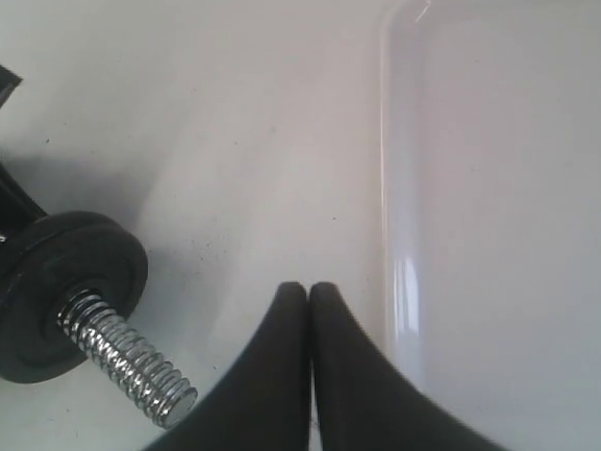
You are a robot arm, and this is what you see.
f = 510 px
In this image, the depth of the spot at (106, 181) is roughly 14 inches.
From the lens, the plates at (49, 294) is about 10 inches away.
The spot at (422, 241) sits 12 inches from the camera.
The range from the camera to the spot at (186, 283) is 13 inches.
Along the camera's viewing axis, the spot at (163, 31) is 15 inches out.
The direct distance between the spot at (436, 321) and the plates at (49, 294) works out to 8 inches.
